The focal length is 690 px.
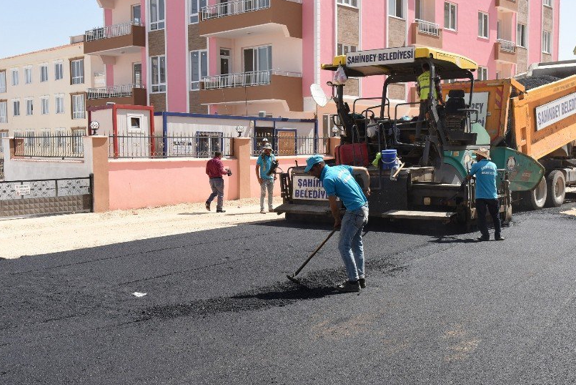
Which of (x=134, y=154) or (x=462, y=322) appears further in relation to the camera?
(x=134, y=154)

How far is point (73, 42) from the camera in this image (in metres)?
51.1

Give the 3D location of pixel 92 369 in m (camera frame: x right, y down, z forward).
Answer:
(-1.47, 1.33, 5.21)

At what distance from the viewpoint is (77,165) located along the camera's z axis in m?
17.2

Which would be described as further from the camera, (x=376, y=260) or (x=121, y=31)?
(x=121, y=31)

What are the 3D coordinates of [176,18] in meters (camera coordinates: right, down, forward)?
(-5.01, -7.85, 31.14)

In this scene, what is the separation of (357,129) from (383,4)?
59.3 ft

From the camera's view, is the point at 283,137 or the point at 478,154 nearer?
the point at 478,154

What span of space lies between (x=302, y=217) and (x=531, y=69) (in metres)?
8.50

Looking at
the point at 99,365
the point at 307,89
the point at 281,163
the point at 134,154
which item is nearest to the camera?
the point at 99,365

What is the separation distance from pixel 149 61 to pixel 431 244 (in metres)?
24.8

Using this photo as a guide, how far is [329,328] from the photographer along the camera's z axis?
621cm

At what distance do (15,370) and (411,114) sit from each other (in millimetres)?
9107

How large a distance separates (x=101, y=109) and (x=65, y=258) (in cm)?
1052

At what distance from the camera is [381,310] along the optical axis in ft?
22.2

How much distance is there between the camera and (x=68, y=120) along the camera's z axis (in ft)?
164

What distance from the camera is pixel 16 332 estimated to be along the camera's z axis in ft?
20.7

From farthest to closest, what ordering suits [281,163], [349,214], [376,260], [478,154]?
[281,163] > [478,154] > [376,260] > [349,214]

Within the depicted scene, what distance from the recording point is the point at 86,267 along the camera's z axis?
9201mm

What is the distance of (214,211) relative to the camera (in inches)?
674

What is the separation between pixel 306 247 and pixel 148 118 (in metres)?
10.8

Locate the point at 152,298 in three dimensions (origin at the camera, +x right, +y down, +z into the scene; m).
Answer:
(-1.47, 1.15, 7.52)

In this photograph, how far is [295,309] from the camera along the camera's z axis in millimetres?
6878
